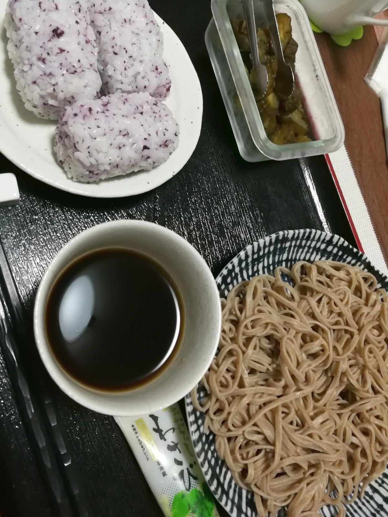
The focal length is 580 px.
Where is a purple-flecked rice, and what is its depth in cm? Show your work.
Position in the image: (114, 136)
Edge pixels: (55, 148), (176, 124)
Size in the image = sqrt((176 - 55)^2 + (148 - 124)^2) = 123 px
Real size ≈ 6.2 cm
Distance = focal length * real size / size in the image = 580 * 6.2 / 123 = 29.2 cm
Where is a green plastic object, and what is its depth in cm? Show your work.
Position in the image: (342, 37)
Edge pixels: (312, 29), (361, 37)
Size in the image = sqrt((361 - 312)^2 + (37 - 29)^2) = 50 px
Real size ≈ 3.5 cm
Distance = focal length * real size / size in the image = 580 * 3.5 / 50 = 40.6 cm
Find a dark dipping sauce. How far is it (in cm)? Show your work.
Position in the image: (113, 319)
Edge pixels: (105, 391), (121, 249)
Size in the image = sqrt((121 - 105)^2 + (391 - 249)^2) = 143 px
Real size ≈ 6.9 cm
Distance = focal length * real size / size in the image = 580 * 6.9 / 143 = 28.0 cm
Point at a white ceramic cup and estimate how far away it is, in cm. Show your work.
Position in the image: (193, 307)
Edge pixels: (142, 222), (144, 413)
Size in the image = sqrt((144 - 142)^2 + (413 - 222)^2) = 191 px
Real size ≈ 8.6 cm
Distance = focal length * real size / size in the image = 580 * 8.6 / 191 = 26.1 cm
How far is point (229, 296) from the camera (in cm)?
33.5
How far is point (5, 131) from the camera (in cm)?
28.5
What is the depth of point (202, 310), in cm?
27.1
